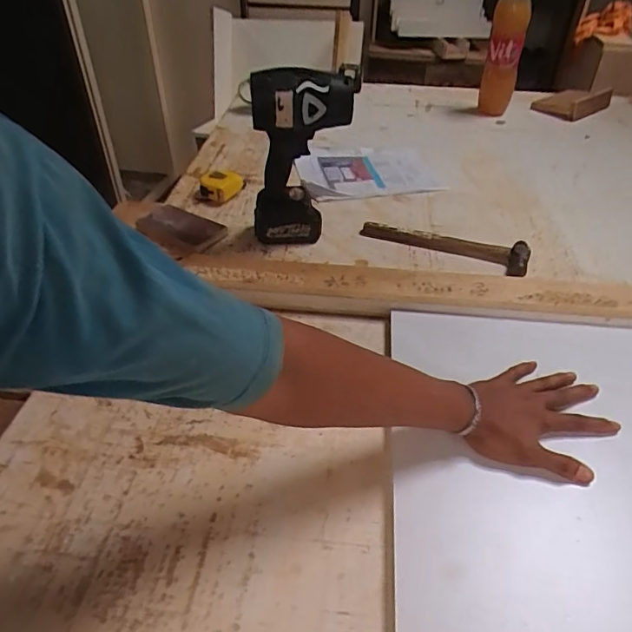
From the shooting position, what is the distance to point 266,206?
2.858ft

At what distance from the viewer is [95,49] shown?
2218 mm

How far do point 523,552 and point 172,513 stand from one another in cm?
33.7

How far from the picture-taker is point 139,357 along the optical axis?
0.936 ft

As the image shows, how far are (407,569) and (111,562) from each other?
0.894 feet

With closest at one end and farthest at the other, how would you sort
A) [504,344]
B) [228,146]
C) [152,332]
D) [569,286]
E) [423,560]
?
1. [152,332]
2. [423,560]
3. [504,344]
4. [569,286]
5. [228,146]

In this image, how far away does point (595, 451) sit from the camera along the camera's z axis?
54.3 centimetres

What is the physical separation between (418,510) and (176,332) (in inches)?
12.85

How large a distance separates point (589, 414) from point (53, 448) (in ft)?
1.962

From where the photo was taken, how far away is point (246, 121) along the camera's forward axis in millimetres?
1294

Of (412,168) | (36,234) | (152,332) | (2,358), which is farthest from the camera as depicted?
(412,168)

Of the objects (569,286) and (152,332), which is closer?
(152,332)

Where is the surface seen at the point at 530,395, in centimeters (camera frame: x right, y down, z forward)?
(24.4, 9.0, 57.4)

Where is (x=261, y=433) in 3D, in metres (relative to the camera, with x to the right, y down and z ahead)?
(-0.063, 0.136, 0.582)

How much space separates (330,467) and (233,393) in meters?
0.248

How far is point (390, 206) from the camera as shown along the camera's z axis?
0.981 meters

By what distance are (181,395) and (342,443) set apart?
285mm

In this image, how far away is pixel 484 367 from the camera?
2.295ft

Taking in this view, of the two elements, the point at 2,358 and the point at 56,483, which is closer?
the point at 2,358

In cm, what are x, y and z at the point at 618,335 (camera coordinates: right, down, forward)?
(41.3, 2.7, 68.9)

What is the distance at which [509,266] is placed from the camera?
818 millimetres

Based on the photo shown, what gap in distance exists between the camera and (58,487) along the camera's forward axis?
52.1cm
